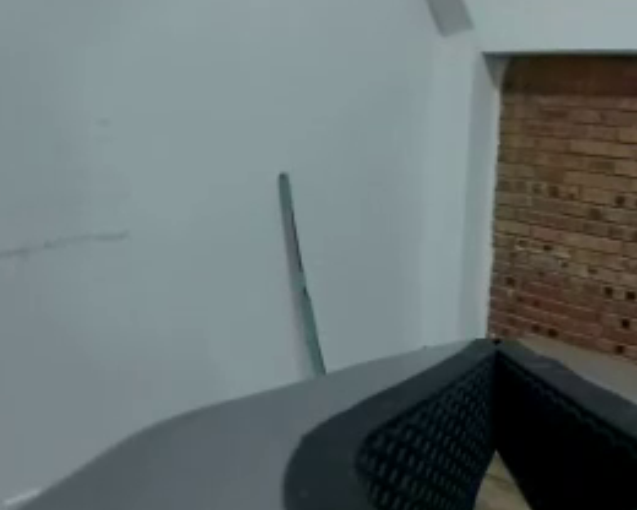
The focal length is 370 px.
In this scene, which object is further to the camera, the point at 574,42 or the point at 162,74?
the point at 574,42

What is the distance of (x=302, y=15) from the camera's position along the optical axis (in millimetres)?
808

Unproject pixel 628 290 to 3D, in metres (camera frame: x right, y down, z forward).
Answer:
(1.014, 0.184, 0.980)

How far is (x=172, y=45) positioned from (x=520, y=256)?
128.0 centimetres

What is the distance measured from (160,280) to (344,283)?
0.52m

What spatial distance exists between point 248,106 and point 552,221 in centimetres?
105.9

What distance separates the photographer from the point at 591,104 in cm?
91.1

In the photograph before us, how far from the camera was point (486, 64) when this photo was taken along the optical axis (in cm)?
108.8

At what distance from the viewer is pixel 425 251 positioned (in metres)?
1.38

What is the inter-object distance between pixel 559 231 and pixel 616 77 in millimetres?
598

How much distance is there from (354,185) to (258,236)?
317 millimetres

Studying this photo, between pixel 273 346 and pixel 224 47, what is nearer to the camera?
pixel 224 47

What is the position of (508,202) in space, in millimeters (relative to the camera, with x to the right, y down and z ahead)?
(698, -181, 1262)

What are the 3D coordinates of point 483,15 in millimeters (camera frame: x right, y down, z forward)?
(500, -805, 989)

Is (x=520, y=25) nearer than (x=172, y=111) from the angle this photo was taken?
No

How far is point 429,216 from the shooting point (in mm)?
1318

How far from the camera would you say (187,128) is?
0.76m

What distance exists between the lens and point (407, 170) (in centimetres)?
120.1

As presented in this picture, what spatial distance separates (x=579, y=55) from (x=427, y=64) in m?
0.55

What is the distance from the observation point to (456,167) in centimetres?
118.5

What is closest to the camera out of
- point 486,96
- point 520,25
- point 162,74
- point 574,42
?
point 162,74

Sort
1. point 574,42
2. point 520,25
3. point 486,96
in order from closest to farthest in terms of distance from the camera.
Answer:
point 574,42 → point 520,25 → point 486,96

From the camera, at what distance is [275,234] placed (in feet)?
3.17
